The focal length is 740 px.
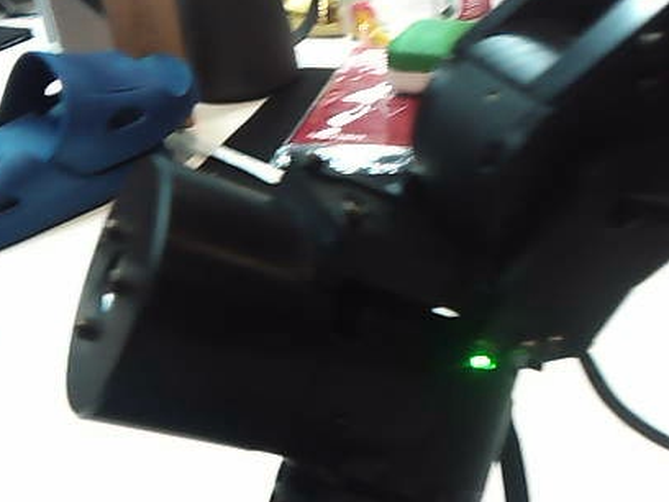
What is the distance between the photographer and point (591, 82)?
155mm

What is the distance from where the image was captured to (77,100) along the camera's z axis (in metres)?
0.611

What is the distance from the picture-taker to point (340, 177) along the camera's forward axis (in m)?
0.177

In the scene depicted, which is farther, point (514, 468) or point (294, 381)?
point (514, 468)

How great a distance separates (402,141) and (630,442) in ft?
1.272

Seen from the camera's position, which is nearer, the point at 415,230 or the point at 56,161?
the point at 415,230

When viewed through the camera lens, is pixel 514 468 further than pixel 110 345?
Yes

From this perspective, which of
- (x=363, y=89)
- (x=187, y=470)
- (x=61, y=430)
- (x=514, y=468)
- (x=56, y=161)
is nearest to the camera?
(x=514, y=468)

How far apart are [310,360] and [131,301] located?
0.129 ft

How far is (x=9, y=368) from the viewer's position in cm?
46.8

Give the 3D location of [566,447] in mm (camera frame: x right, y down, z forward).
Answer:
(121, 103, 386)

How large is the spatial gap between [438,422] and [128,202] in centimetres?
8.8

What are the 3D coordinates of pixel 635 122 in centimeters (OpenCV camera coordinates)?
(6.1, -2.6, 15.3)

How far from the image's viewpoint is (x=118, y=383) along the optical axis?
147 millimetres

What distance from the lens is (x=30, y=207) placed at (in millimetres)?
598

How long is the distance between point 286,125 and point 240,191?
61.5cm

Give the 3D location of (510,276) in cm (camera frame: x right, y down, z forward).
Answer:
(3.9, 0.6, 16.5)

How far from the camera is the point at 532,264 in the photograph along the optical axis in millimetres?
162

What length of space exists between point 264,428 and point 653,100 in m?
0.105

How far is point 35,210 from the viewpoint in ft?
1.972

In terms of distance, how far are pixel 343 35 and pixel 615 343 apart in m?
0.690

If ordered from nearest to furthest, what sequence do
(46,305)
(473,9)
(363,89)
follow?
1. (46,305)
2. (363,89)
3. (473,9)

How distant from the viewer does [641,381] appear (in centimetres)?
42.1
